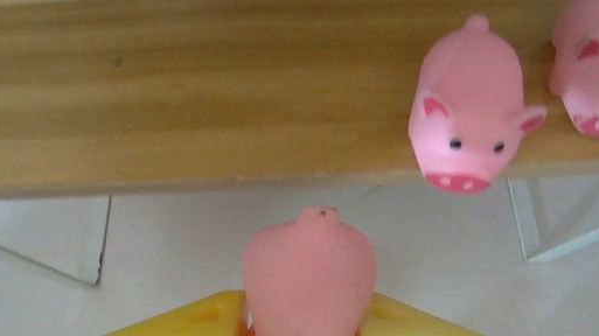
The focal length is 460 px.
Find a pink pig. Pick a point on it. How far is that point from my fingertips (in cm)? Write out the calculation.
Where the fingertips would meet: at (297, 313), depth ≈ 9.4 cm
Pink pig: at (471, 119), depth ≈ 12.4 cm
Ahead = object depth - fingertip depth = 12.4 - 9.4 = 3.0 cm
Right of the fingertips ≈ 4.8 cm
Down from the fingertips ≈ -4.2 cm
Total distance = sqrt(ahead^2 + right^2 + down^2) = sqrt(3.0^2 + 4.8^2 + (-4.2)^2) = 7.0 cm
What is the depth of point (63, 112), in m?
0.158
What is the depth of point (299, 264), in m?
0.080
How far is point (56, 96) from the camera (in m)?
0.161
